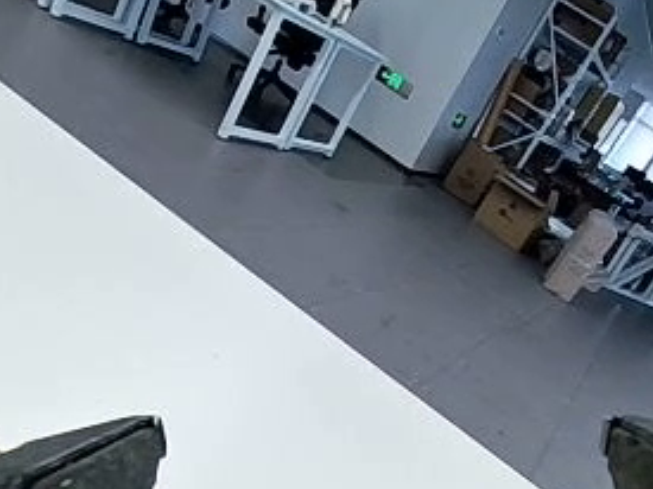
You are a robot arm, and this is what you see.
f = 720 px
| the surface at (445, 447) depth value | 0.406 metres. |
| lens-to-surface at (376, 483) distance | 0.340 metres. |
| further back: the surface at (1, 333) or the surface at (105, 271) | The surface at (105, 271). |
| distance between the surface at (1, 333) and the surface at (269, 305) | 0.182 metres. |
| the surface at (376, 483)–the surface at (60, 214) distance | 0.243 metres. |
